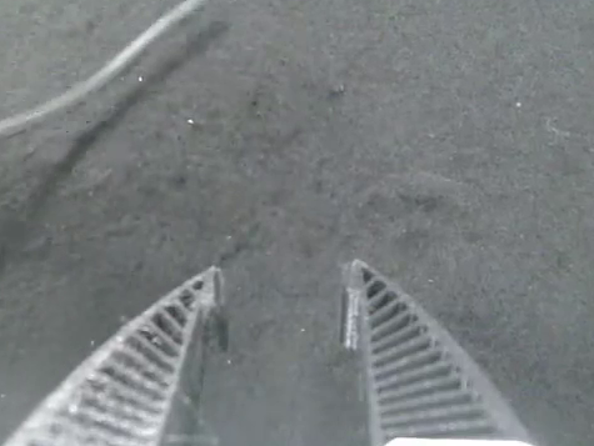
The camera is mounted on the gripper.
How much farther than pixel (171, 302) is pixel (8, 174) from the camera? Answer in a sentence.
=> Relative to pixel (171, 302), pixel (8, 174) is further back by 7.4 centimeters.
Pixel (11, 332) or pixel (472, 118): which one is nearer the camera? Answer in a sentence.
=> From the camera's viewpoint, the closer of pixel (11, 332) and pixel (472, 118) is pixel (11, 332).
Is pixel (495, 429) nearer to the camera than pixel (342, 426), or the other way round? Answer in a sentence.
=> In the comparison between pixel (342, 426) and pixel (495, 429), the closer to the camera is pixel (495, 429).
